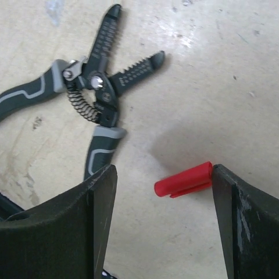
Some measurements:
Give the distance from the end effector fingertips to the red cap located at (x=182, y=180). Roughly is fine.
2 cm
